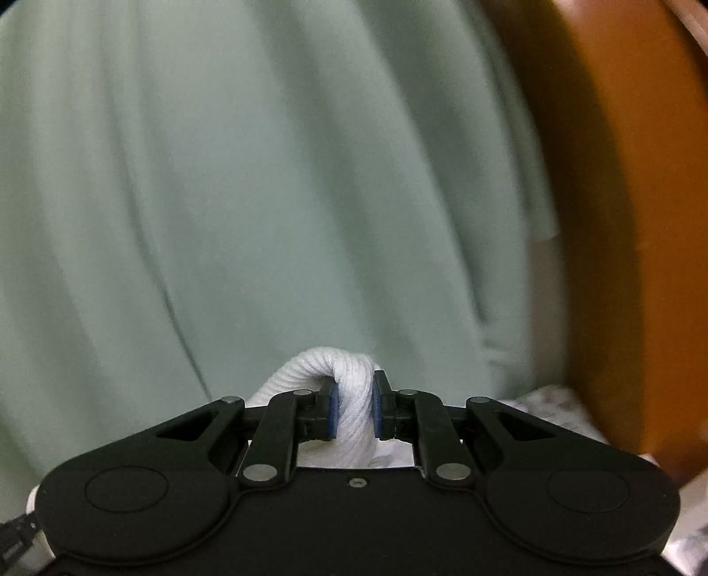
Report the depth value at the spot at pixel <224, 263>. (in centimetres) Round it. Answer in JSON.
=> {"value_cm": 36}
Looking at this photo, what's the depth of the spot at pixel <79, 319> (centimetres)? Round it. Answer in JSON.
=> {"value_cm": 36}
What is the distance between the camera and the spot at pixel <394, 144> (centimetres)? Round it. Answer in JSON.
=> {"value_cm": 27}
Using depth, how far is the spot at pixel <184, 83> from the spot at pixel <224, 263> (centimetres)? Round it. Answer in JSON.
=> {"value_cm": 23}
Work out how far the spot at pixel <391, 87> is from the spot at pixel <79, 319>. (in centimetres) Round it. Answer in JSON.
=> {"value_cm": 52}
